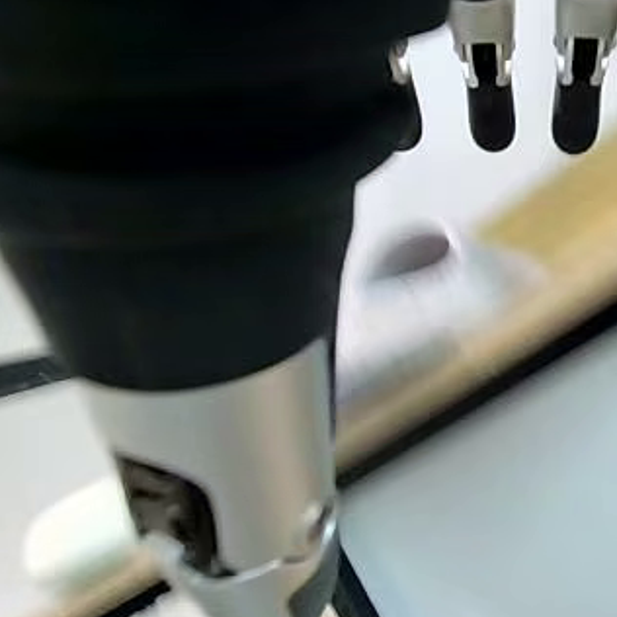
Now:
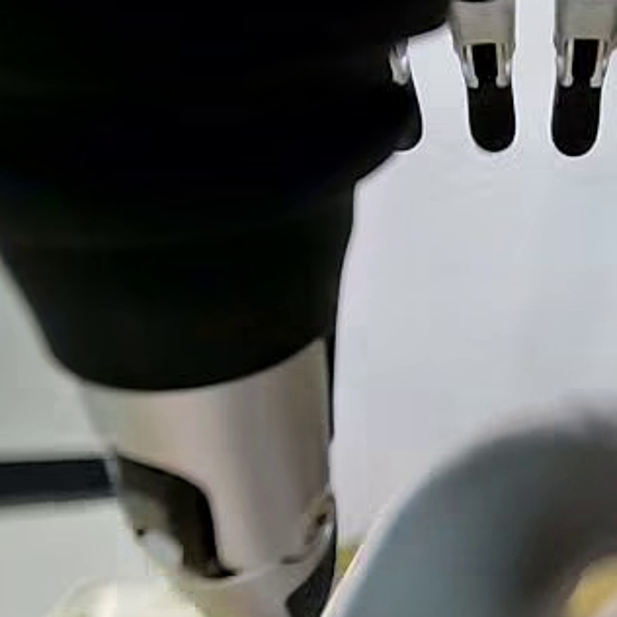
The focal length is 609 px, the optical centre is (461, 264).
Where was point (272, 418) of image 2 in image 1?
on the gripper
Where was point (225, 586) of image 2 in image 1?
on the gripper
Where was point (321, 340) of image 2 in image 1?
on the gripper
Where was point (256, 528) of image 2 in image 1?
on the gripper
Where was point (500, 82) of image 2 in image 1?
on the gripper
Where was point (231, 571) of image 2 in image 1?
on the gripper
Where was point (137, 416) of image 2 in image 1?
on the gripper
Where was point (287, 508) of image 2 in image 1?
on the gripper
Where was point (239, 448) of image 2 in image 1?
on the gripper
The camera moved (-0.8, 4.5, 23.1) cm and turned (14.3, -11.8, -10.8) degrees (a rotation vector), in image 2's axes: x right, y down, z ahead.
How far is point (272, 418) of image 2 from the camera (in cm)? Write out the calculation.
Same point in image 1: it moves with the camera, so can't triangulate
Depth ≈ 6.3 cm
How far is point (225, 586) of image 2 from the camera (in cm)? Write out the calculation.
Same point in image 1: it moves with the camera, so can't triangulate
Depth ≈ 7.1 cm
